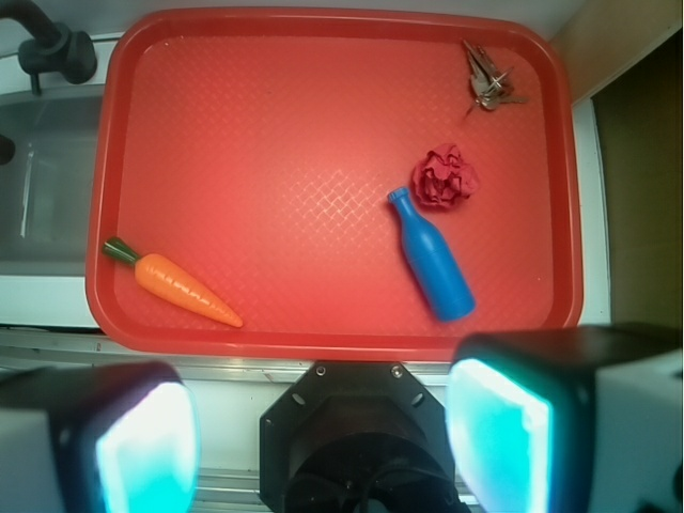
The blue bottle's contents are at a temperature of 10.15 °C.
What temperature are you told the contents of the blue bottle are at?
The contents of the blue bottle are at 10.15 °C.

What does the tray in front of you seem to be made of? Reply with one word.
Plastic

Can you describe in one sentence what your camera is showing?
A red tray beside a sink holds a toy-like carrot, a blue bottle, a crumpled reddish-pink ball and a bunch of keys, with my gripper at the bottom of the view.

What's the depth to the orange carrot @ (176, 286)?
284 mm

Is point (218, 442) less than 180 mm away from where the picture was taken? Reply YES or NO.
NO

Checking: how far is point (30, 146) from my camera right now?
312 mm

